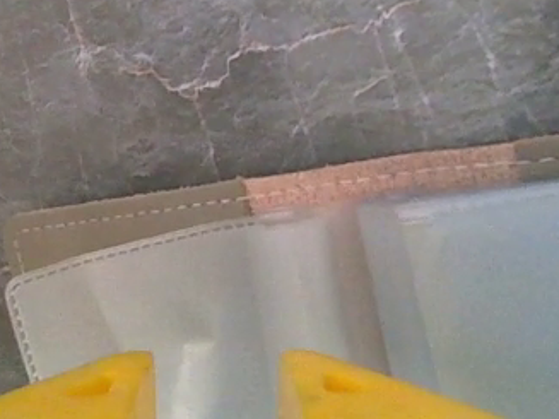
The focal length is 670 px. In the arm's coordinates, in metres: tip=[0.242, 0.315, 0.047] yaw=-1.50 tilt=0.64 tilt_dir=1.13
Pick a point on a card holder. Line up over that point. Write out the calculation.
Card holder: at (123, 224)
Going straight down, the gripper lands at: (291, 320)
Gap right in the picture ≈ -0.039 m
Gap up in the picture ≈ 0.009 m
Picture right, in the arm's axes = (cos(yaw), sin(yaw)) = (cos(-1.50), sin(-1.50)) = (0.071, -0.997)
Picture up, in the arm's axes = (-sin(yaw), cos(yaw)) = (0.997, 0.071)
Move = gap right × picture right + gap up × picture up = -0.039 × (0.071, -0.997) + 0.009 × (0.997, 0.071) = (0.006, 0.040) m
Goal = tip + move = (0.242, 0.315) + (0.006, 0.040) = (0.248, 0.355) m
Length of the move = √(0.006² + 0.040²) = 0.040 m
Lined up before the move (within 0.02 m)? 0.040 ≥ 0.02, so no
